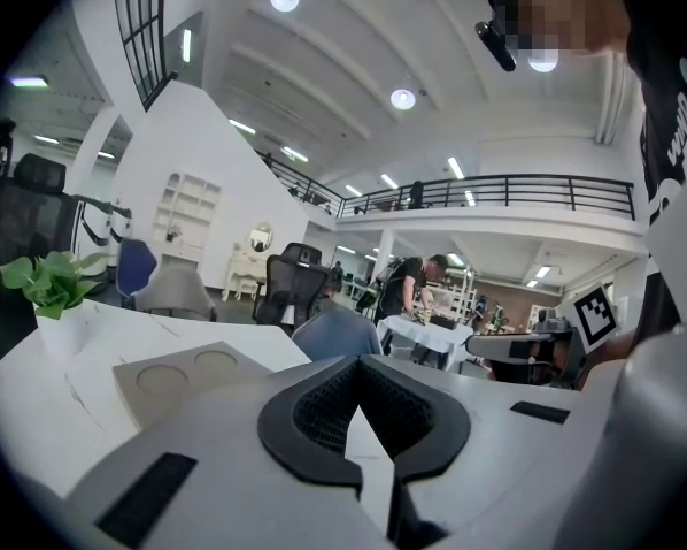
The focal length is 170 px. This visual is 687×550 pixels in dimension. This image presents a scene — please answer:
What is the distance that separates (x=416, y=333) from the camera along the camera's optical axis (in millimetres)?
1236

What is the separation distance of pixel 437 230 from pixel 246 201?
3.833m

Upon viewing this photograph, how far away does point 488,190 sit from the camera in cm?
273.9

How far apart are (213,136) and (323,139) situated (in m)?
4.733

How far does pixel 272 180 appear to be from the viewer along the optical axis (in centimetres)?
314.2

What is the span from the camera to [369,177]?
6608 mm

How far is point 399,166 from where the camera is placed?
5593 millimetres

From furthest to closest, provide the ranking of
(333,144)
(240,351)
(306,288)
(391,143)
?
(333,144) > (391,143) > (306,288) > (240,351)

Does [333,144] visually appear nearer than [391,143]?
No

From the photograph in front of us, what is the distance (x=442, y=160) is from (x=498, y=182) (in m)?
2.778

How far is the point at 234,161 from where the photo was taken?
2569 mm

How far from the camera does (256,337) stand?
52.4 centimetres

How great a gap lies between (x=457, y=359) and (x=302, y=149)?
27.588 ft

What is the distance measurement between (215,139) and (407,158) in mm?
4978

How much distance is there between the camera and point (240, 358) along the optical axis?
313 millimetres

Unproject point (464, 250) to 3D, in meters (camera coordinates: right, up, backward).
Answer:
(3.291, 0.668, -4.096)

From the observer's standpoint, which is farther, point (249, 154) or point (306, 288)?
point (249, 154)

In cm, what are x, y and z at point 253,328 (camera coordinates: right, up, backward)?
(-32.2, -19.1, -57.3)

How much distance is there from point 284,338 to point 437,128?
19.844 ft

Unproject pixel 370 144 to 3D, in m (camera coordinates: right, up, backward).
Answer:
(0.918, 4.672, -5.281)

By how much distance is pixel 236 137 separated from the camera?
2456 mm

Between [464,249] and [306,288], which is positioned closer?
[306,288]

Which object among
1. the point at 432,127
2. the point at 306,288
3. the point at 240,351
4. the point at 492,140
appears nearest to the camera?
the point at 240,351
